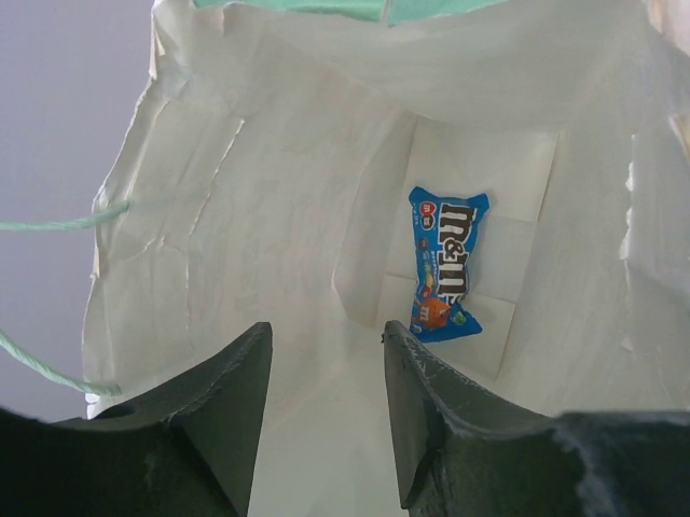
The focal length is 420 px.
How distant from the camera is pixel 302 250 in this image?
290 millimetres

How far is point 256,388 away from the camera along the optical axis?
0.123 meters

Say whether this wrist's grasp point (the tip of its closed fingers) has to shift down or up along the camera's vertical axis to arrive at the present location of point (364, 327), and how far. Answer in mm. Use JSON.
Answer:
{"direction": "down", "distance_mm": 35}

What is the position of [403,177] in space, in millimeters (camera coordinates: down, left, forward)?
(-72, -45, 354)

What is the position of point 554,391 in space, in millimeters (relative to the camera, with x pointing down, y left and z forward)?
(105, -166, 337)

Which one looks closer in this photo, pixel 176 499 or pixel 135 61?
pixel 176 499

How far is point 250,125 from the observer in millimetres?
186

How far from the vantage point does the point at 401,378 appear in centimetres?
10.7

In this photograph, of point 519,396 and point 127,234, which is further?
point 519,396

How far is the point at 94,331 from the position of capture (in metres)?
0.165

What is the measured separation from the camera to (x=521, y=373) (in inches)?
13.59

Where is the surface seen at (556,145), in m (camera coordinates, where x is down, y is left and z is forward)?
(-0.087, -0.155, 0.313)

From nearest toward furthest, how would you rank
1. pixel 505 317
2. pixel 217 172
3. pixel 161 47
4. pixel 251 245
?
pixel 161 47, pixel 217 172, pixel 251 245, pixel 505 317

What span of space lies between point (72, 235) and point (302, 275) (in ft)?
0.735

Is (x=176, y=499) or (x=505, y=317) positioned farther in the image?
(x=505, y=317)

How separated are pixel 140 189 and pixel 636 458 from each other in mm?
166

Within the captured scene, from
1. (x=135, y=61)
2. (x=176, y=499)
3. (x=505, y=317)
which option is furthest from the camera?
(x=135, y=61)

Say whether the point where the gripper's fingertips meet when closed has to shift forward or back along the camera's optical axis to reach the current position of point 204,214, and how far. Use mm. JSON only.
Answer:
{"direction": "forward", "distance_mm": 46}

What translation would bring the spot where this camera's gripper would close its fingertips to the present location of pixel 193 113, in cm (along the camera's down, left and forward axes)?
(-8.1, 5.1, 0.8)

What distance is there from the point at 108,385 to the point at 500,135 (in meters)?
0.305

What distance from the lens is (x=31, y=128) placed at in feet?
1.024

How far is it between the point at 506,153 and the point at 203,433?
0.313 meters

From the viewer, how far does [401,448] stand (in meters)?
0.110

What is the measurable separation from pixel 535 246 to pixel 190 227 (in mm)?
258

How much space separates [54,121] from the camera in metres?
0.325

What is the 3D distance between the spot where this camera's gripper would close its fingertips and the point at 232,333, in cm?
10.7
